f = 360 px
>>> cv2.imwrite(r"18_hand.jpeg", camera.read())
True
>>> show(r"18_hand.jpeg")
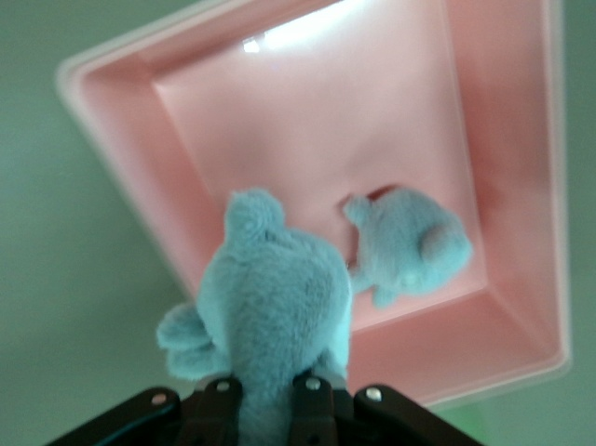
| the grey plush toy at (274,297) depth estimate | 13.4 cm. |
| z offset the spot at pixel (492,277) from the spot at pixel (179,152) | 7.2 cm. |
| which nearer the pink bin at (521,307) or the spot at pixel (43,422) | The pink bin at (521,307). |
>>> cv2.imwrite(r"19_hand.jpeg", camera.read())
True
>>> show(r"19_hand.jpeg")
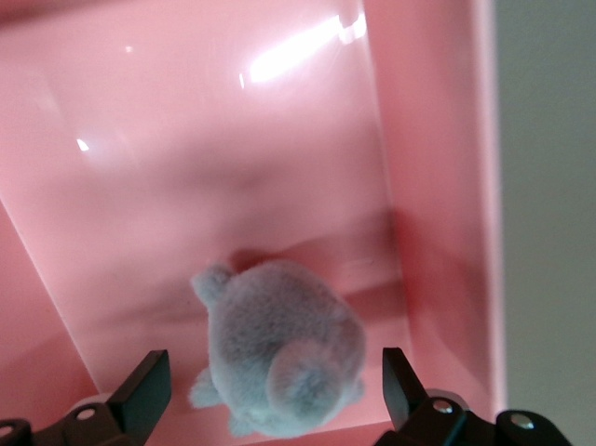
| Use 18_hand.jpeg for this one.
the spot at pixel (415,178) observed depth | 31.0 cm. |
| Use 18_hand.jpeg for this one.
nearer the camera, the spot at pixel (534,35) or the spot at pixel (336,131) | The spot at pixel (534,35). |
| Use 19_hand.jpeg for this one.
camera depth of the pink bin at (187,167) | 19.7 cm. |
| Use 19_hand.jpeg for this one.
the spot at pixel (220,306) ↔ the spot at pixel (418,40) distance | 14.6 cm. |
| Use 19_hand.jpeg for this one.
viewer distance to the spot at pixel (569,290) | 22.5 cm. |
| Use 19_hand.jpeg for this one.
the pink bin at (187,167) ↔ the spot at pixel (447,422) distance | 16.7 cm. |
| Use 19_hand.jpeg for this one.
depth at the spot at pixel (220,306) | 18.1 cm. |
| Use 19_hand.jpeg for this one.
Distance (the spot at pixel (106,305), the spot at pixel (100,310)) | 0.6 cm. |
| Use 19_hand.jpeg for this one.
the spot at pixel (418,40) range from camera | 12.9 cm. |
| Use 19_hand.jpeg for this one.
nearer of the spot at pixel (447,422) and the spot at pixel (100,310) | The spot at pixel (447,422). |
